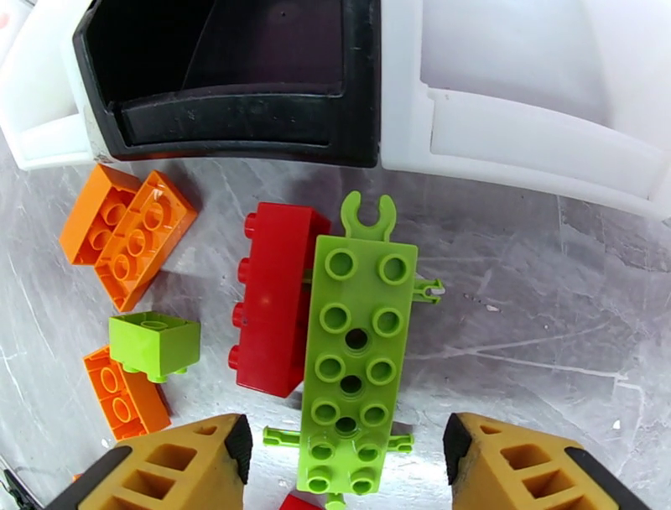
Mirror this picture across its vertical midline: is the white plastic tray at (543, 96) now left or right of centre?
Left.
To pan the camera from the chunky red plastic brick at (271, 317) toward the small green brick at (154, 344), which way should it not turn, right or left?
Right.
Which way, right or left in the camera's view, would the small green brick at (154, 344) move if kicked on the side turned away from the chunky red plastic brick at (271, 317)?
Right.
